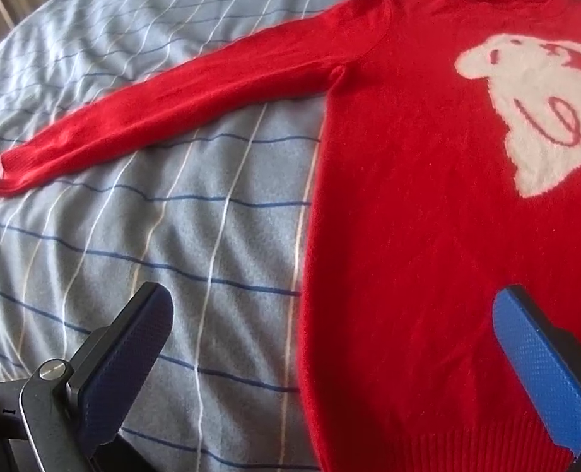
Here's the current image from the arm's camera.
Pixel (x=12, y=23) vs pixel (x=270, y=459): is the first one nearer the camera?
No.
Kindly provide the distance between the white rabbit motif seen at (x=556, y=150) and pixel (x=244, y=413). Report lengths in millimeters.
Best guess: 236 mm.
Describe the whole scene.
A red knitted garment with a white animal design is laid out on a wrinkled, checked cloth. One of its sleeves stretches out to the left. Two gripper fingers with blue pads reach in from the lower corners of the view.
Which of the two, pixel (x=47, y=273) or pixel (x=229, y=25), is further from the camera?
Pixel (x=229, y=25).
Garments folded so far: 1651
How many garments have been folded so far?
So far, 1651 garments have been folded.
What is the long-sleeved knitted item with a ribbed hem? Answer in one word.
Sweater
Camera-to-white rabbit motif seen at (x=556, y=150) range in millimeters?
196 mm from the camera.
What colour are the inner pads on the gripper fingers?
Blue
